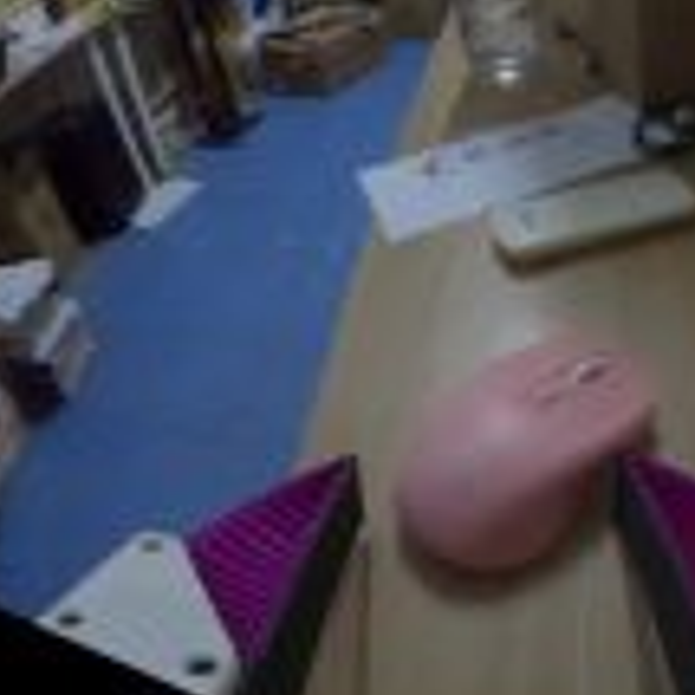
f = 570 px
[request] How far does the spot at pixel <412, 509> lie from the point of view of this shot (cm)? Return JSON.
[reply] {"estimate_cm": 18.8}
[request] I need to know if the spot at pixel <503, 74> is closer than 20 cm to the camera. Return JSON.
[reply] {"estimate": false}
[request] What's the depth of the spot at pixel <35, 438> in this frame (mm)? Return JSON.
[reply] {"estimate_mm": 1401}
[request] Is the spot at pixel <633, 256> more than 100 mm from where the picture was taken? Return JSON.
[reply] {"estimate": true}
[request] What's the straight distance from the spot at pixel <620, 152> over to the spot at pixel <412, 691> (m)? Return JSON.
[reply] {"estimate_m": 0.345}
